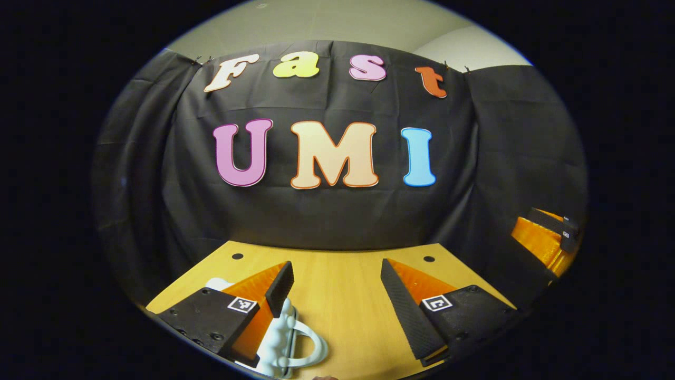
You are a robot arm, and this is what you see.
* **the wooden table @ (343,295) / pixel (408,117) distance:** 0.803 metres
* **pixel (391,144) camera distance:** 0.632 metres
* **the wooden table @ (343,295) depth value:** 0.443 metres
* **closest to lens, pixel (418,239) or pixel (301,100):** pixel (301,100)
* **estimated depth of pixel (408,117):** 0.607 metres
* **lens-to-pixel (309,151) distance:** 0.618 metres
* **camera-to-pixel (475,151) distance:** 0.617 metres
